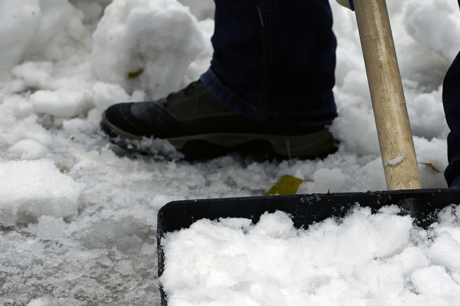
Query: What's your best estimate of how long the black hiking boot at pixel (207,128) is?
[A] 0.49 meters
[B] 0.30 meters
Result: B
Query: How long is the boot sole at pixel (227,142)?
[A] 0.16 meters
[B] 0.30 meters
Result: B
